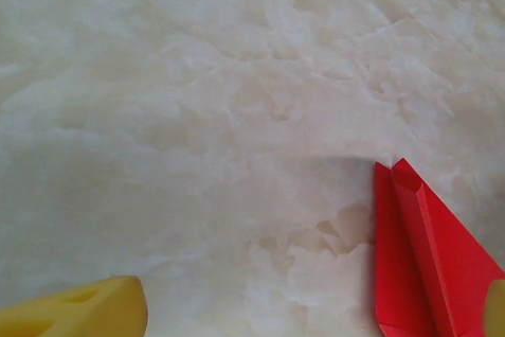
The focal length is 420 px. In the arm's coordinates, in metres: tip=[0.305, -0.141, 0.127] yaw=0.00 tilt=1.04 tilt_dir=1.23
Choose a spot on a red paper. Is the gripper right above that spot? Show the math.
Red paper: at (435, 273)
Spot straight below the gripper: (185, 334)
Gap right in the image ~ 0.123 m
Gap up in the image ~ 0.034 m
Image right, in the arm's axes = (cos(yaw), sin(yaw)) = (cos(0.00), sin(0.00)) = (1.000, 0.000)
Image up, in the arm's axes = (-sin(yaw), cos(yaw)) = (0.000, 1.000)
Move = gap right * image right + gap up * image up = 0.123 * (1.000, 0.000) + 0.034 * (0.000, 1.000) = (0.123, 0.034) m
Target = tip + move = (0.305, -0.141) + (0.123, 0.034) = (0.428, -0.107) m
Distance to move = sqrt(0.123**2 + 0.034**2) = 0.128 m
Lined up (within 0.02 m)? 0.128 >= 0.02, so no
